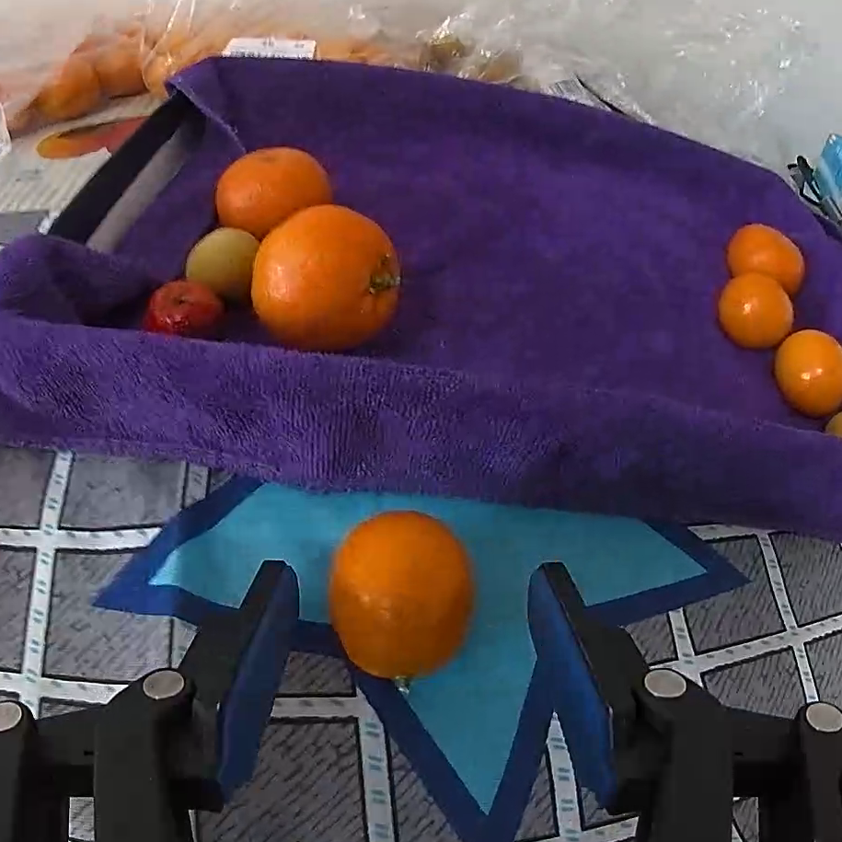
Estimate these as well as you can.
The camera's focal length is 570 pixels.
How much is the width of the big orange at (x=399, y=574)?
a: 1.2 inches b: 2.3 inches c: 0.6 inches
a: 1.2 inches
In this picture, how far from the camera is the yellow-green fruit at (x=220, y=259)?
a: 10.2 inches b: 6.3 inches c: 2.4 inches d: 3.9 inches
b: 6.3 inches
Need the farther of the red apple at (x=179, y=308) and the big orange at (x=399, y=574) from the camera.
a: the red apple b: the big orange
a: the red apple
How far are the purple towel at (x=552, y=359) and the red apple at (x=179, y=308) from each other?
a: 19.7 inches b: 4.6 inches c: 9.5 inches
b: 4.6 inches
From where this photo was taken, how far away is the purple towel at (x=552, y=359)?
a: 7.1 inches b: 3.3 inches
a: 7.1 inches
